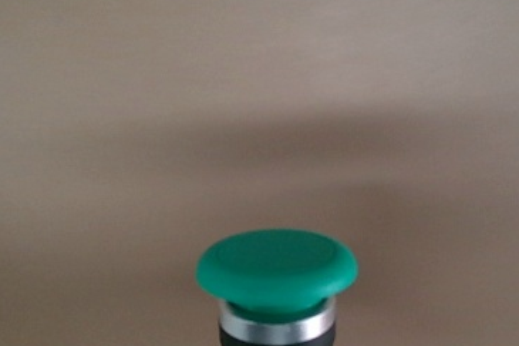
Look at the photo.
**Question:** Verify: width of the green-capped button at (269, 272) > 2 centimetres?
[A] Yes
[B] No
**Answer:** [A] Yes

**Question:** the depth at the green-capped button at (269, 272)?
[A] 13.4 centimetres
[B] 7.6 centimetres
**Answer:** [A] 13.4 centimetres

